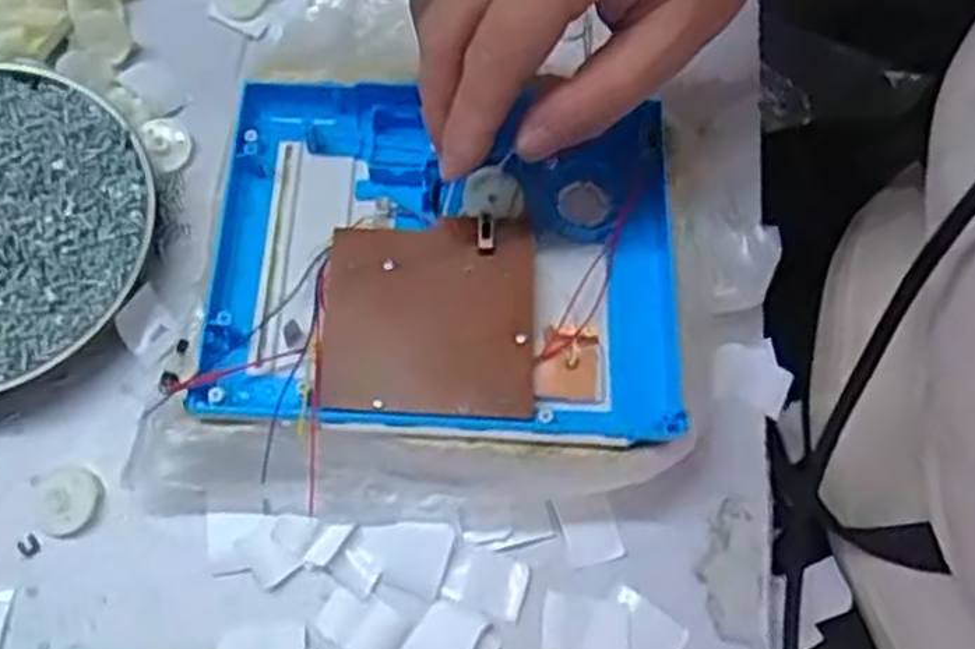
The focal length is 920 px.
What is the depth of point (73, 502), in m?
0.319
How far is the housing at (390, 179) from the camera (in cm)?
33.3
